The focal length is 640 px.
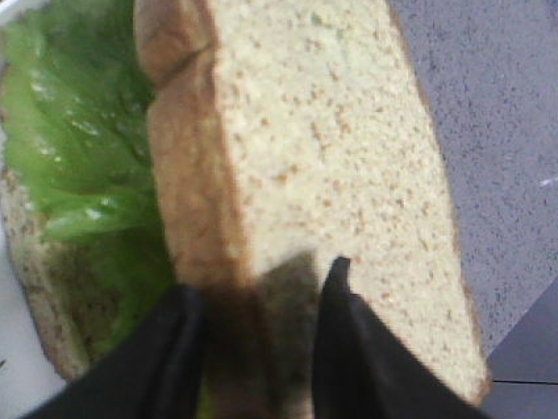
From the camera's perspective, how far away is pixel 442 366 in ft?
0.575

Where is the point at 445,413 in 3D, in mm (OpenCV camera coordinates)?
(21, 25, 81)

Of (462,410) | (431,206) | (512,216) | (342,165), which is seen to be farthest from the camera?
(512,216)

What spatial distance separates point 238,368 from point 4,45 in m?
0.097

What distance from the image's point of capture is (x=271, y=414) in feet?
0.394

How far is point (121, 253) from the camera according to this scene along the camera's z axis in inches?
6.01

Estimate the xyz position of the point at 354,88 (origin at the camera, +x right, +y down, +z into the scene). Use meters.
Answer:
(0.019, -0.030, 0.160)

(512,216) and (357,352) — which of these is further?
(512,216)

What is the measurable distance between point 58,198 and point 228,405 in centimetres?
6.4

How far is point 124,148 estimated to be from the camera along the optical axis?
0.520 feet

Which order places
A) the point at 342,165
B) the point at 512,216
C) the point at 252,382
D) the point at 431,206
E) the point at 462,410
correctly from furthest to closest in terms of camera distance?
the point at 512,216
the point at 431,206
the point at 342,165
the point at 252,382
the point at 462,410

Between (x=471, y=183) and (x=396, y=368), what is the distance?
27.1 centimetres

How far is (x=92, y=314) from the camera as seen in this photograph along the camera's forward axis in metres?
0.152

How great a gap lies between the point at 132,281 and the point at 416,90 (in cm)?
10.0

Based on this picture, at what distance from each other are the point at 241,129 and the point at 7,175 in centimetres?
7.2

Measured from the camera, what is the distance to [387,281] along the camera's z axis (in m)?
0.158

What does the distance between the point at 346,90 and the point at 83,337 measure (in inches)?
3.39

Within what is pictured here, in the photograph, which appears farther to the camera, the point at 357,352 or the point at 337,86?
the point at 337,86

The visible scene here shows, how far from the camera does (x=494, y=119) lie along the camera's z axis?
377 millimetres

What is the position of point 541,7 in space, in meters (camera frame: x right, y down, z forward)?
(0.186, -0.143, 0.458)

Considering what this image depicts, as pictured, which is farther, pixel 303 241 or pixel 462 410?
pixel 303 241

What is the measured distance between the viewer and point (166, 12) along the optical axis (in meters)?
0.121

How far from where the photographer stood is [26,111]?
15.2cm
